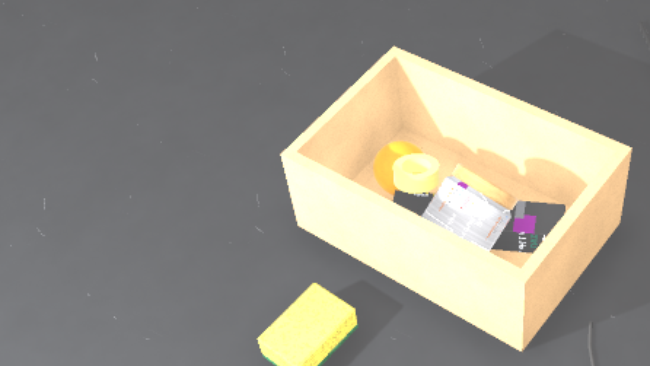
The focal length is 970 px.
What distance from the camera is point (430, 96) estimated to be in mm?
1113

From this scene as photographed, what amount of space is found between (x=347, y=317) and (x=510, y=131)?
275mm

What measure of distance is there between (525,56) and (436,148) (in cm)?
19.6

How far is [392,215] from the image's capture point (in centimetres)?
95.4

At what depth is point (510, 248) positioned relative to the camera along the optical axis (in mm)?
1042

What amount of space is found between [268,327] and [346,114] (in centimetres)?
25.3

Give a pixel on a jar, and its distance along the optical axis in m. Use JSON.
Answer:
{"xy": [471, 207], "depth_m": 0.971}

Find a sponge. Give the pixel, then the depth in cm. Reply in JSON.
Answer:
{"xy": [308, 333], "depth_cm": 97.4}

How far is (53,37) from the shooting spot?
1.410 meters

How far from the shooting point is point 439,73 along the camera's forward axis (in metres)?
1.076

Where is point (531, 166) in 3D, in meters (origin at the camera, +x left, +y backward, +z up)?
(-0.230, -1.075, 0.018)

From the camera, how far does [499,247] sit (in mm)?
1045

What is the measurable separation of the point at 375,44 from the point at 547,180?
34.8 centimetres

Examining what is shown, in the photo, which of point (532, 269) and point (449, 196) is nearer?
point (532, 269)

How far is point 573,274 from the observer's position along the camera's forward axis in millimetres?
995

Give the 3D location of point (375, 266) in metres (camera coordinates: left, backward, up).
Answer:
(-0.055, -1.054, -0.091)

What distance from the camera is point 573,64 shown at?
1230mm
